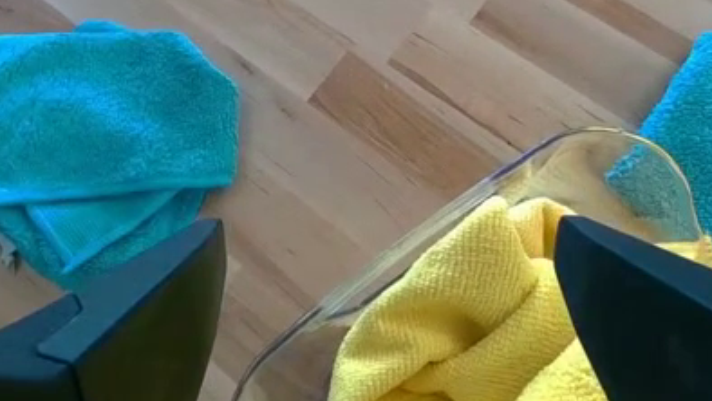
Suppose I mirror this picture across its horizontal axis. Would the yellow cloth at (467,391) then appear on the right or left? Format: JSON
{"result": "right"}

Which vertical rule-of-thirds line is the teal towel at (69,125) nearer to: left or right? Format: JSON
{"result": "left"}

Panning which way, right or left, would bring the yellow cloth at (467,391) through the centre of the view before it exits? Format: JSON
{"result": "right"}

